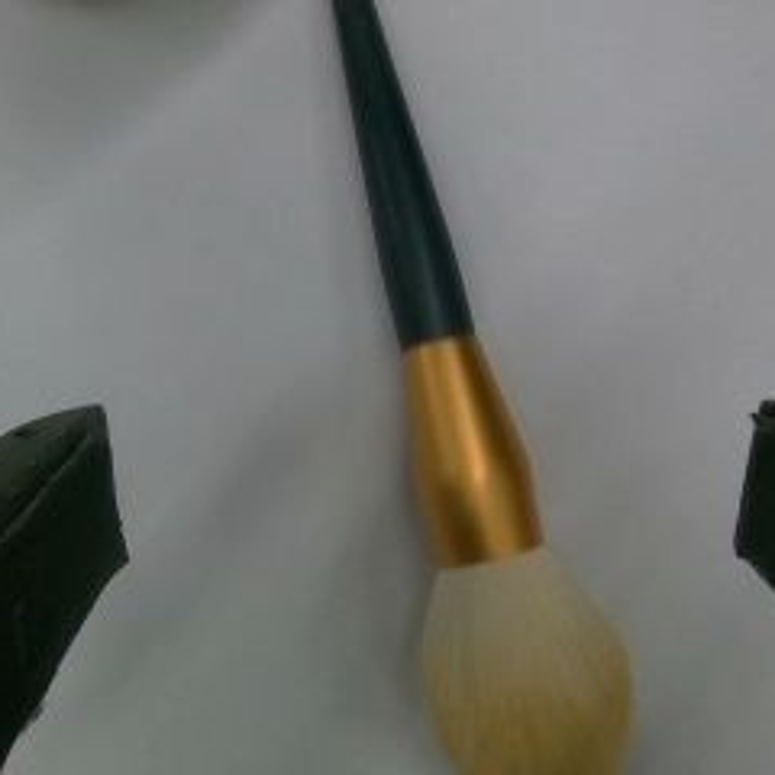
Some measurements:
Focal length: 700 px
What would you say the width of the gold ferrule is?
About 2.2 cm.
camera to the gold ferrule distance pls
About 13.9 cm.
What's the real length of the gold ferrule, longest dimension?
About 4.5 cm.
